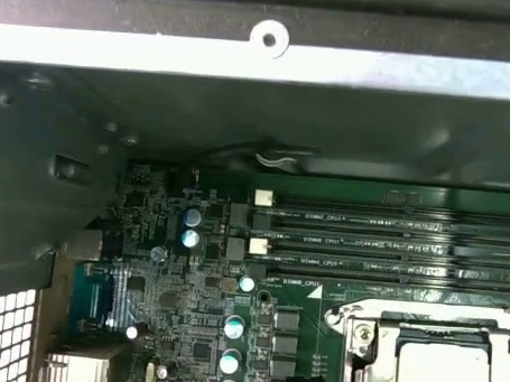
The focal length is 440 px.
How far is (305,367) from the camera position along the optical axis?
19.5cm

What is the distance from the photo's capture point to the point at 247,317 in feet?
0.650

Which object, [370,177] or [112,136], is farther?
[370,177]

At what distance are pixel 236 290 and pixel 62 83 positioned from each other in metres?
0.124

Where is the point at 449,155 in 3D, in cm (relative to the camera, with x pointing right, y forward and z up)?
(6.6, 14.9, 1.2)

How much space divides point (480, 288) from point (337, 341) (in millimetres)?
69

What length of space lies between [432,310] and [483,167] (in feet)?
0.231

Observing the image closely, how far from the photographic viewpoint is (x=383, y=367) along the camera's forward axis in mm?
186

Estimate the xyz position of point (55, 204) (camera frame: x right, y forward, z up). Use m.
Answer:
(-0.055, 0.123, -0.004)

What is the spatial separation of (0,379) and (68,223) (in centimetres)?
6.1

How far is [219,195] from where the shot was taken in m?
0.204

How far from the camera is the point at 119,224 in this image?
204 mm

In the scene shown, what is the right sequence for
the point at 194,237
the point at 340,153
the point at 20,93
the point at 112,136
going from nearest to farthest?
the point at 20,93 < the point at 112,136 < the point at 340,153 < the point at 194,237

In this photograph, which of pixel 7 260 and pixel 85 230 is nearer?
pixel 7 260

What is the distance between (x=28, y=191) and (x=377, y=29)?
0.295 feet

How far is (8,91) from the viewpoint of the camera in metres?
0.091

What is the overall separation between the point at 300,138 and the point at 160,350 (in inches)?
4.59

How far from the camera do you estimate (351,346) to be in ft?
0.625

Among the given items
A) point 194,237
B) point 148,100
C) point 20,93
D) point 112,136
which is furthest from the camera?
point 194,237

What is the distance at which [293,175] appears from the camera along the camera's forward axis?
0.668 feet

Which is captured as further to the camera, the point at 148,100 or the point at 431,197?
the point at 431,197

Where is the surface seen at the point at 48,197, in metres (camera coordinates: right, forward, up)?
(-0.054, 0.118, -0.002)

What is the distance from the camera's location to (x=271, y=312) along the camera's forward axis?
0.197 m
